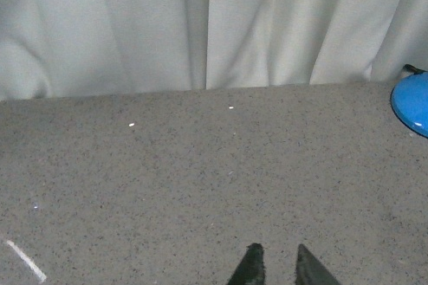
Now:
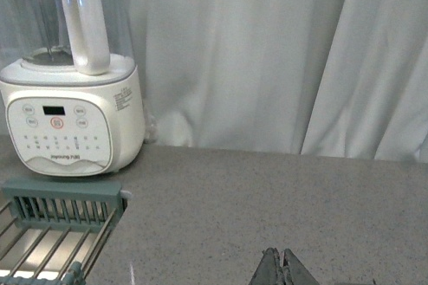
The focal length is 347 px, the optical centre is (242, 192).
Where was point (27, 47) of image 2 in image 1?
out of view
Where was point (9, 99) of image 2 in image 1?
out of view
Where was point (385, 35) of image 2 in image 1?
out of view
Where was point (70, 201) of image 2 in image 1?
out of view
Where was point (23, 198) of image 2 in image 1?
out of view
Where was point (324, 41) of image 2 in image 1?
out of view
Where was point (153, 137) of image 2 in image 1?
out of view
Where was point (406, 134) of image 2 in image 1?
[352, 48]
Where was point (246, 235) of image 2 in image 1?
[107, 267]
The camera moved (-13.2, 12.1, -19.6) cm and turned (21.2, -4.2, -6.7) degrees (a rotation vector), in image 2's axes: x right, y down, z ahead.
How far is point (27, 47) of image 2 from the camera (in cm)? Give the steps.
Same point in image 1: out of view, so can't triangulate
Depth by eye ≈ 61.4 cm
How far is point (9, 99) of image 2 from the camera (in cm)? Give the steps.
Same point in image 1: out of view, so can't triangulate
Depth by eye ≈ 50.7 cm
